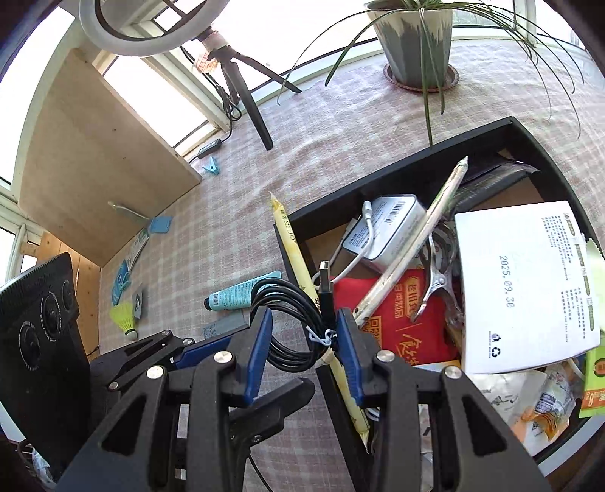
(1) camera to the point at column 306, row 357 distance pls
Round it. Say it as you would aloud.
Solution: thirteen centimetres
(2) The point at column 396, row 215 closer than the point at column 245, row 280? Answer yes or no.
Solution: yes
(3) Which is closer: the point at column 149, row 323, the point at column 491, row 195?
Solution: the point at column 491, row 195
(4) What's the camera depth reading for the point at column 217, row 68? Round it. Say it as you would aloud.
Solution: twenty-six centimetres
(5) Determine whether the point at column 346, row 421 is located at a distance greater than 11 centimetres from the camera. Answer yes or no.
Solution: yes
